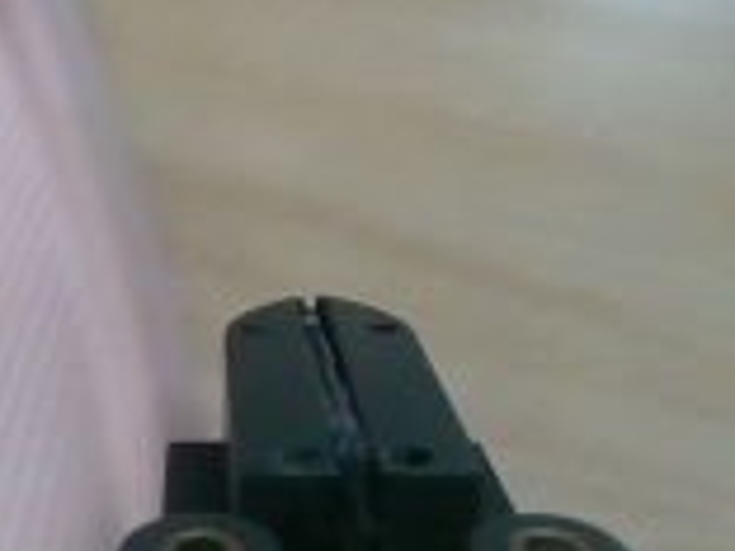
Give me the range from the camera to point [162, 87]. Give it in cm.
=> Maybe 16.9 centimetres.
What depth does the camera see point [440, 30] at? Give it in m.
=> Approximately 0.185 metres.
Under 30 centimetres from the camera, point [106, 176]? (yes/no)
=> Yes
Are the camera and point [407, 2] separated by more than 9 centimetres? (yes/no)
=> Yes
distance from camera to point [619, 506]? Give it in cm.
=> About 13.6 centimetres.
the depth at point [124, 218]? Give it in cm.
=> About 15.3 centimetres from the camera.
